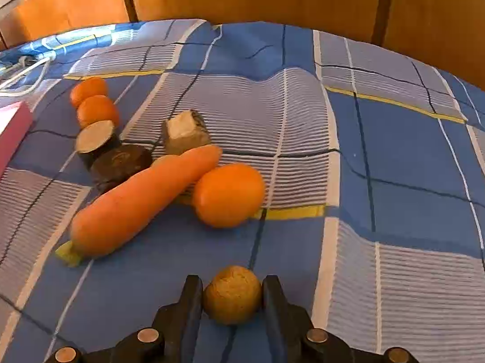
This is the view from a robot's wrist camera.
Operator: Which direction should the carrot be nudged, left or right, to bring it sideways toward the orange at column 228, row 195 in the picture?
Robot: right
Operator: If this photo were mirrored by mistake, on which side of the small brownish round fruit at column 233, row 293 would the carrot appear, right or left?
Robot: right
